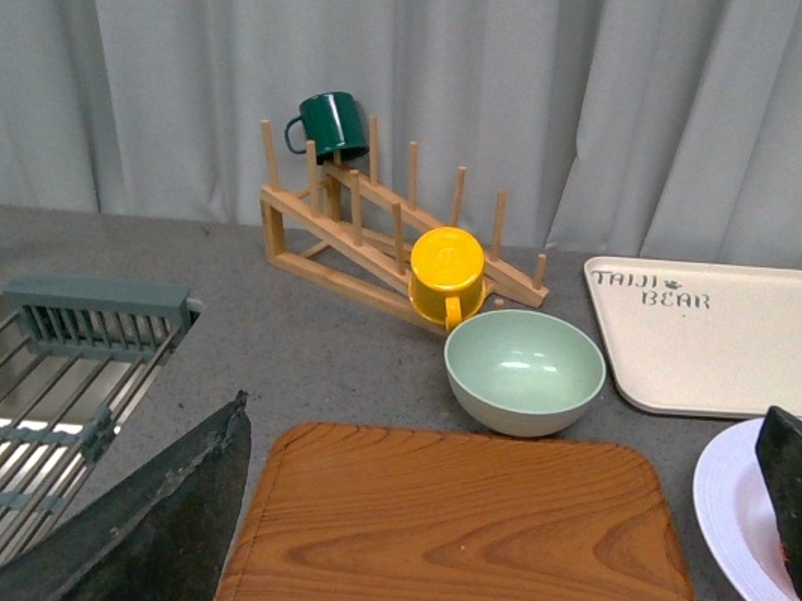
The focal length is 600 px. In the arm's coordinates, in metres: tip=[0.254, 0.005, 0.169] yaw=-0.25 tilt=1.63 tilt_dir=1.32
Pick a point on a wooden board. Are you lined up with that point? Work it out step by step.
Wooden board: at (448, 544)
Where the gripper would land if lowered vertically: below the image
Offset right in the image ≈ 0.002 m
Offset up in the image ≈ 0.212 m
Image right, in the arm's axes = (cos(yaw), sin(yaw)) = (cos(-0.25), sin(-0.25)) = (0.969, -0.247)
Image up, in the arm's axes = (-sin(yaw), cos(yaw)) = (0.247, 0.969)
Move = offset right · image right + offset up · image up = 0.002 · (0.969, -0.247) + 0.212 · (0.247, 0.969) = (0.054, 0.205) m
New position = tip + move = (0.254, 0.005) + (0.054, 0.205) = (0.308, 0.210) m
Length of the move = √(0.054² + 0.205²) = 0.212 m
Lined up (within 0.02 m)? 0.212 ≥ 0.02, so no
